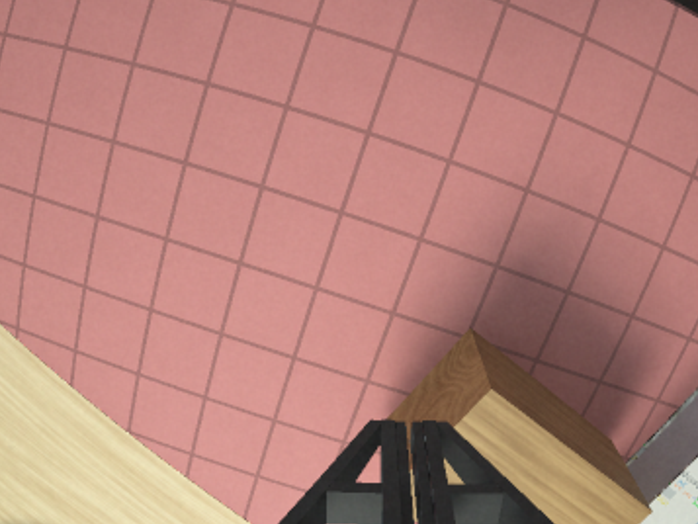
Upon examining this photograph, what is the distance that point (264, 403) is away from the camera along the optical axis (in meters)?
0.19

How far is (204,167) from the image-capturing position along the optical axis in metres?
0.17

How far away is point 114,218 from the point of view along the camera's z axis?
6.98 inches

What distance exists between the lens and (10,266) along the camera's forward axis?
18.3cm

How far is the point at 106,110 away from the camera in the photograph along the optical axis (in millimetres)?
169

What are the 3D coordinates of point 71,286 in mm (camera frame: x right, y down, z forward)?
(-89, 7, 184)

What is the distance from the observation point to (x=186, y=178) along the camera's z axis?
173 millimetres

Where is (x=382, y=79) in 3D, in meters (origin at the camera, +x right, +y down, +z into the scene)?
(0.009, -0.050, 0.163)

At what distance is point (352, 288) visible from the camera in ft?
0.59

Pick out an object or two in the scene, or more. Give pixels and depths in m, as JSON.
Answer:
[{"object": "block", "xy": [530, 444], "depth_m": 0.145}]

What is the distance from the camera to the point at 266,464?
197mm
